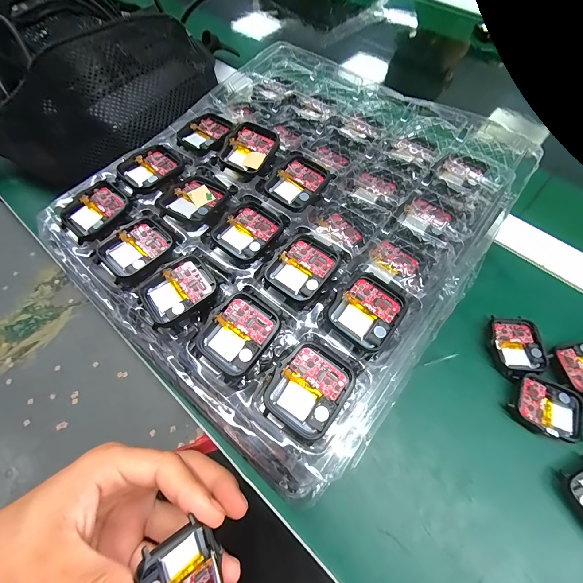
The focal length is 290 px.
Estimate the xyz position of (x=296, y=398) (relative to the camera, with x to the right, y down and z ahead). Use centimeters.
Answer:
(0.3, 5.7, 15.7)

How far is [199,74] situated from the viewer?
0.331 meters

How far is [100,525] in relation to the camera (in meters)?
0.176

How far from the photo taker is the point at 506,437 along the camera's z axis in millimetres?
213

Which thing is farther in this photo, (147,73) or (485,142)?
(147,73)

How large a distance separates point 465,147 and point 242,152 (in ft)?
0.587

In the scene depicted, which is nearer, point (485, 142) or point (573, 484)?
point (573, 484)

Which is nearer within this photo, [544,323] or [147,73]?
[544,323]

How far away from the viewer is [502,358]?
22.7 centimetres

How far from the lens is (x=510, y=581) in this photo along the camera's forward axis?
0.177 metres

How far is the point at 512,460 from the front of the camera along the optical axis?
0.206 metres

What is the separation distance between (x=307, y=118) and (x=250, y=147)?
0.066m

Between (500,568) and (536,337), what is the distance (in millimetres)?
158

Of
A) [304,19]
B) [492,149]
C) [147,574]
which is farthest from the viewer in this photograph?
[304,19]

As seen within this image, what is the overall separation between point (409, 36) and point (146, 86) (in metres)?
0.924

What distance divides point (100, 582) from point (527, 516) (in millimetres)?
248

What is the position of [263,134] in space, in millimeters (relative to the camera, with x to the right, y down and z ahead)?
(-22, -125, 235)

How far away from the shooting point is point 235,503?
17.8 cm

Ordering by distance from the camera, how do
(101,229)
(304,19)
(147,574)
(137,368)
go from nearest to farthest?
(147,574) → (101,229) → (304,19) → (137,368)

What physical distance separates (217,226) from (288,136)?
0.381 feet

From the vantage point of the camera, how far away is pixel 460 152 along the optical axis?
23.5 cm

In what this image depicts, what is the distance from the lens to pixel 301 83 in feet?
0.941

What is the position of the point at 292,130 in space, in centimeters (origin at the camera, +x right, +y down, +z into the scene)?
(0.1, -14.3, 26.1)
